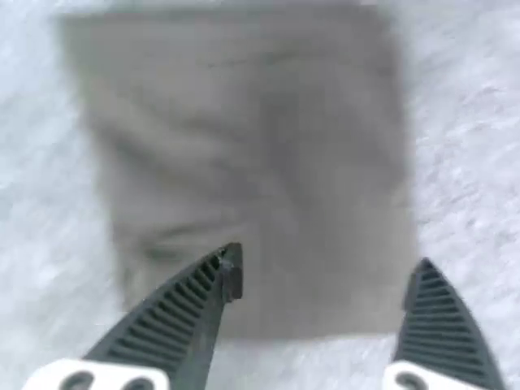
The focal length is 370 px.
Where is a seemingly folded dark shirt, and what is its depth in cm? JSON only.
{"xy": [244, 146], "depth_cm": 19.0}
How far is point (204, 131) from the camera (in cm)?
18.8
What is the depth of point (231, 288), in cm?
12.1
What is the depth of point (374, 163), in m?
0.196
